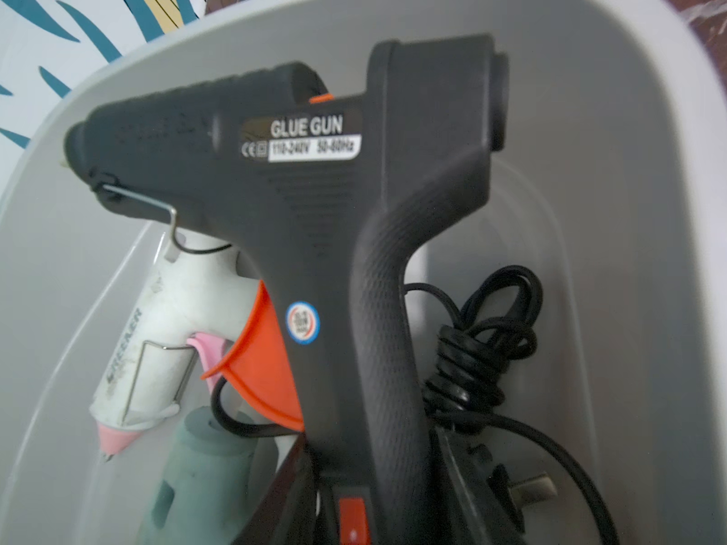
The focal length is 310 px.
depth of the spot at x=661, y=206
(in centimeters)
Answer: approximately 7cm
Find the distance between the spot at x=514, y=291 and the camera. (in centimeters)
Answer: approximately 13cm
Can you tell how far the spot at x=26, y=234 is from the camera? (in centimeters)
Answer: approximately 20cm
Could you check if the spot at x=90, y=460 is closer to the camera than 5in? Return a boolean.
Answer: false
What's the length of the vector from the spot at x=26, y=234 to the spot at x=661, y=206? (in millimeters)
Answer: approximately 304mm
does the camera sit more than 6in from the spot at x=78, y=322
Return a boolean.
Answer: true
